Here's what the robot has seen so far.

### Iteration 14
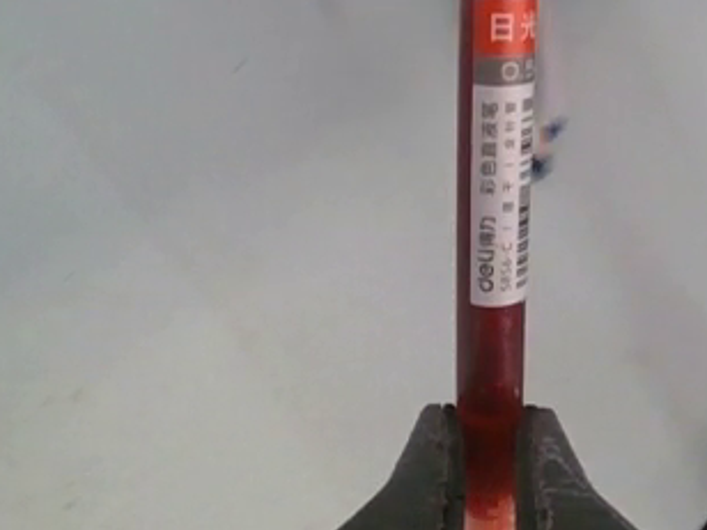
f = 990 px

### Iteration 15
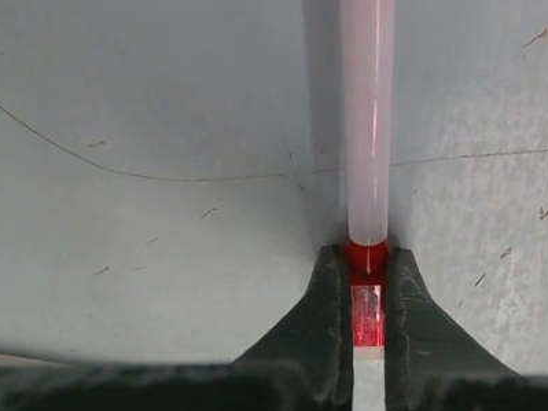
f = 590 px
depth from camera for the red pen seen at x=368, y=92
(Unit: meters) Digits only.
0.113
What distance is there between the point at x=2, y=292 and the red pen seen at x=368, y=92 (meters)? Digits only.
0.113
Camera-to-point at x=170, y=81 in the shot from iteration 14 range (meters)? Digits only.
0.359
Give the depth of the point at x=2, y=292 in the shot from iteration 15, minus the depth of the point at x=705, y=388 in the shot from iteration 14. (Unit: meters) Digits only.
-0.269
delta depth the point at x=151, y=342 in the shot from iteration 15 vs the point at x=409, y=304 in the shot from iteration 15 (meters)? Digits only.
0.077
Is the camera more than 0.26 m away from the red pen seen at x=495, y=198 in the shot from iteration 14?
nope
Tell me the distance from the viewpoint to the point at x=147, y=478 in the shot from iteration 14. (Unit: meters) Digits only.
0.318
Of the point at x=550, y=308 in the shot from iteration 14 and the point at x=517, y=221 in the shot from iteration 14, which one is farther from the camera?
point at x=550, y=308 in the shot from iteration 14
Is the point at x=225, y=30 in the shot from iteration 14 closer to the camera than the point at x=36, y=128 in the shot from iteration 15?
nope
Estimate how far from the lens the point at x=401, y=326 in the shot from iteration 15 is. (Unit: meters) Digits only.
0.092
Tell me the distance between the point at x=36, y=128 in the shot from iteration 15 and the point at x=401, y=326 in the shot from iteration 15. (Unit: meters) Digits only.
0.089
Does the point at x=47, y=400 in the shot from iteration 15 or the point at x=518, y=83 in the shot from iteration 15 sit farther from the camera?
point at x=518, y=83 in the shot from iteration 15
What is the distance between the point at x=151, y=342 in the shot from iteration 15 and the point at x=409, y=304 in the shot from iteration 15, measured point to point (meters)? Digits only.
0.098
